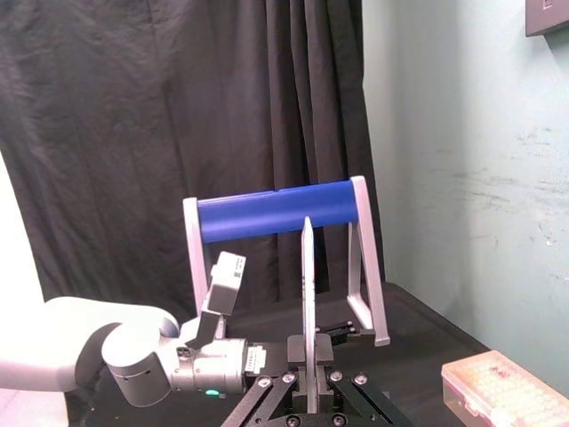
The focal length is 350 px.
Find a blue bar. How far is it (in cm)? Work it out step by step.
Pixel: (268, 213)
Opposite edges: (200, 222), (354, 201)
Apparent span = sqrt((354 - 200)^2 + (222 - 201)^2) = 155 px
True span: about 25.5 cm
Distance = focal length * true span / apparent span = 350 * 25.5 / 155 = 57.6 cm
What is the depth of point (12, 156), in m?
1.316
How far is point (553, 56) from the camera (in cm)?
64.1
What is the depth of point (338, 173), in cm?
92.3
